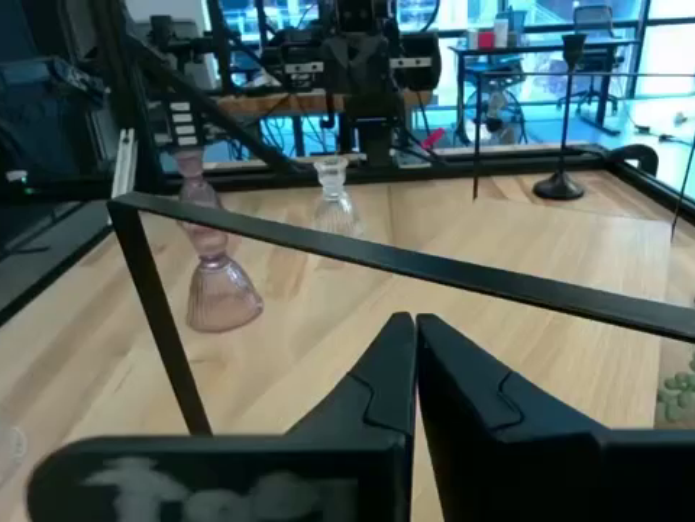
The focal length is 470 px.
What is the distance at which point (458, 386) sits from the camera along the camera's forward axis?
0.071 m

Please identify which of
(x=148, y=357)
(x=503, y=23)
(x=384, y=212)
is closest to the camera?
(x=148, y=357)

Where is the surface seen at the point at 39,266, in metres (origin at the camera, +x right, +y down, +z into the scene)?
(-0.363, 0.006, 0.578)

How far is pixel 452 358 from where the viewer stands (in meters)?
0.080

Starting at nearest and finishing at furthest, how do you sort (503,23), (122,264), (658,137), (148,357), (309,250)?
(309,250) → (148,357) → (122,264) → (503,23) → (658,137)

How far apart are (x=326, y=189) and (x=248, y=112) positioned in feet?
4.176

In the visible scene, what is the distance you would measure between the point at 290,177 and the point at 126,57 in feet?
0.919

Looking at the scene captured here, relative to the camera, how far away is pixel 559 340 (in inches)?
12.25

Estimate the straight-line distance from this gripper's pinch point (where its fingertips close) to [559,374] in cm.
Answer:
20.9

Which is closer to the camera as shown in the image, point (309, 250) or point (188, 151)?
point (309, 250)

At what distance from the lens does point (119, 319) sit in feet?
1.473

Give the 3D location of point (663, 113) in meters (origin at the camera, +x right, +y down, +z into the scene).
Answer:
(2.552, -1.185, 3.607)

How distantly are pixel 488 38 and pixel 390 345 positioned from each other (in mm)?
3685

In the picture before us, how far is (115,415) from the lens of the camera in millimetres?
335

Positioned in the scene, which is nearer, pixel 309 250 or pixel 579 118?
pixel 309 250

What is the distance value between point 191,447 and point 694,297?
488 mm

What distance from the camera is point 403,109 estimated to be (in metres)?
0.707

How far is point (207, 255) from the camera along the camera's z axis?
16.02 inches

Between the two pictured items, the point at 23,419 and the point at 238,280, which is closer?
the point at 23,419

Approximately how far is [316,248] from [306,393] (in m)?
0.163

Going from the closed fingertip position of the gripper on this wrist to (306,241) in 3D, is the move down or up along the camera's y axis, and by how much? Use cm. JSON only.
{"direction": "up", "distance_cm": 2.4}

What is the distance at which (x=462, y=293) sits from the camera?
356 mm

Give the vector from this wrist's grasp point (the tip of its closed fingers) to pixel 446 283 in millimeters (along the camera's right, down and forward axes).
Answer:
(6, -13, 3)

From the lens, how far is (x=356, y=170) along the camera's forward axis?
745 millimetres

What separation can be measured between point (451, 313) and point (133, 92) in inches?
23.65

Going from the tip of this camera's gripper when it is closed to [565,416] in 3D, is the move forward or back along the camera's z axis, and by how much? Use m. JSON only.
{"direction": "back", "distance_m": 0.048}

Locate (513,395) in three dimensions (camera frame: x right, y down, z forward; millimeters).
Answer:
(24, 19, 67)
